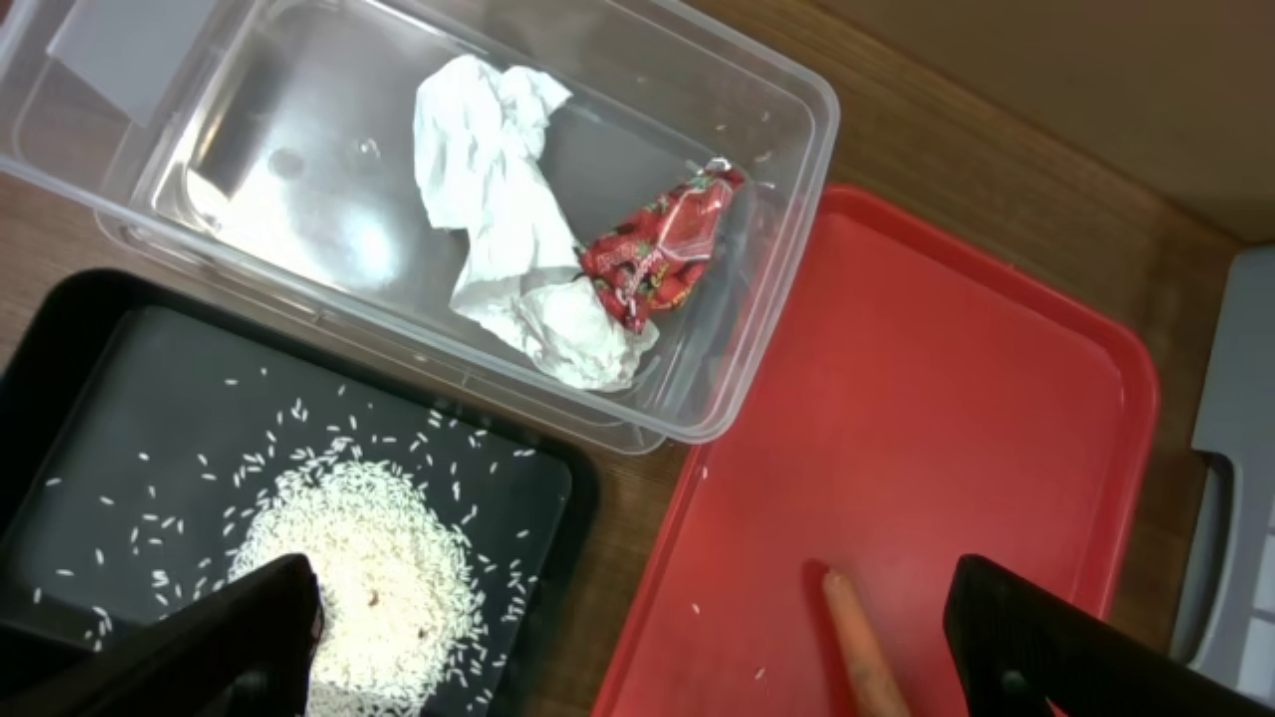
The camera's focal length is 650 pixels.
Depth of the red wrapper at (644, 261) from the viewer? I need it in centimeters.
approx. 35.4 cm
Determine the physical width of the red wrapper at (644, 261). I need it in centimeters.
approx. 5.0 cm
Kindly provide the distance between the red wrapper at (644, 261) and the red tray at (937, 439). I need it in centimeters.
approx. 22.5 cm
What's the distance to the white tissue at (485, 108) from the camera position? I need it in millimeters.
approx. 334 mm
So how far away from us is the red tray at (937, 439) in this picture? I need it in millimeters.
approx. 415 mm
